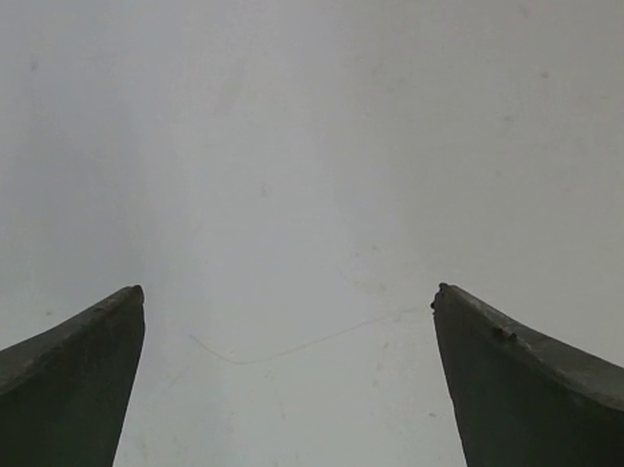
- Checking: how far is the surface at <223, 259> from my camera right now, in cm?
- 35.0 cm
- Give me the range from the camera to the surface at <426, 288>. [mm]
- 368 mm
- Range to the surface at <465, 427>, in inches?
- 4.9 in
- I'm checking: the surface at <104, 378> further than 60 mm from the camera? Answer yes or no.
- yes
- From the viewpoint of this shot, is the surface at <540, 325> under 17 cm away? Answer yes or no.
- no
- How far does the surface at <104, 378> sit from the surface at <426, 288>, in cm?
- 28.1 cm
